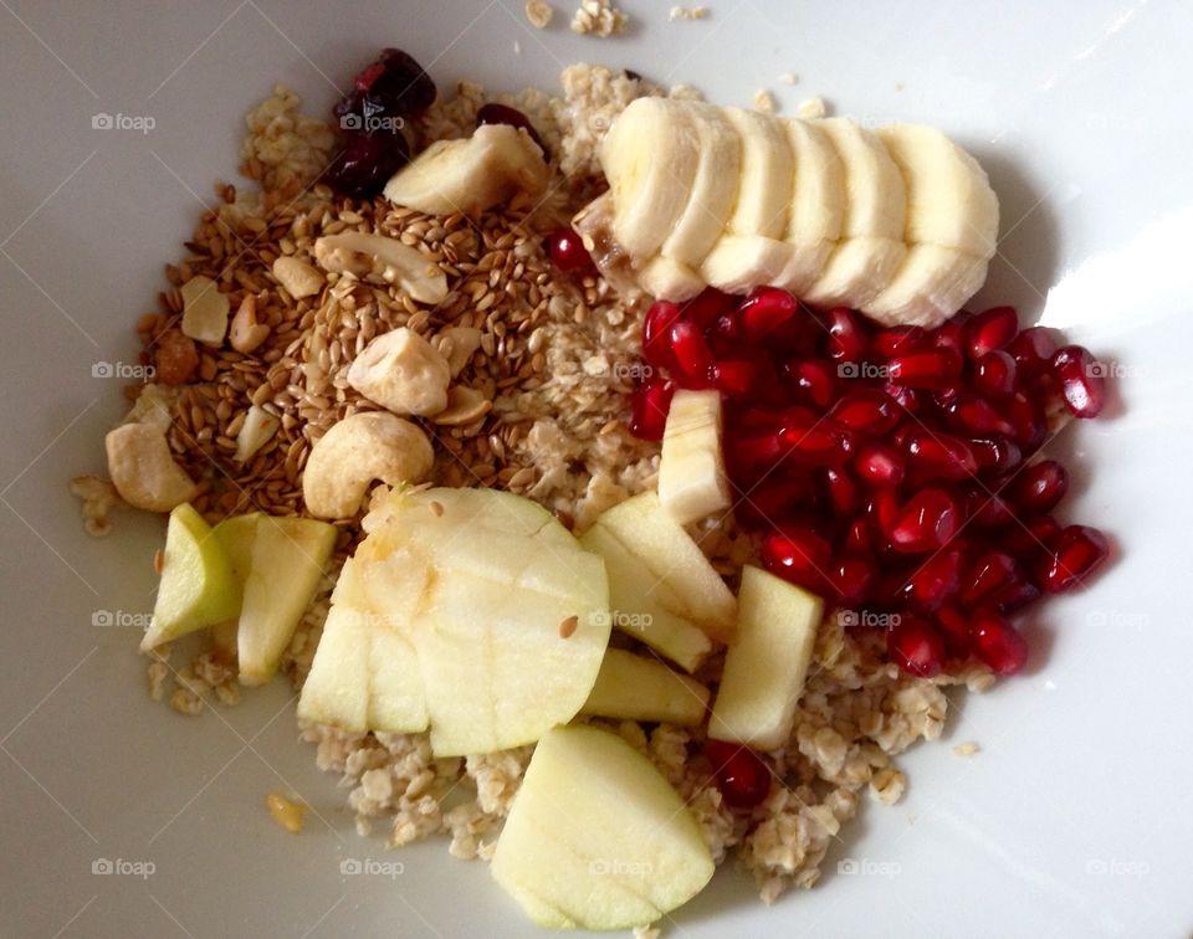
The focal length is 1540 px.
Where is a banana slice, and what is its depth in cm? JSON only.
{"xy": [861, 220], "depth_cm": 23.0}
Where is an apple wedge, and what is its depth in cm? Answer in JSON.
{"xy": [599, 836], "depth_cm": 21.0}
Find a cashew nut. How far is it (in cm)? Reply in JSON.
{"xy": [362, 461], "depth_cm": 22.3}
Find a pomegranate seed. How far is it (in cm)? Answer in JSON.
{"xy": [1073, 558], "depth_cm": 22.1}
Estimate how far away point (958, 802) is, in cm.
21.9
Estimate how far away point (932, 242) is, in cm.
23.1
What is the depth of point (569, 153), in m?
0.252
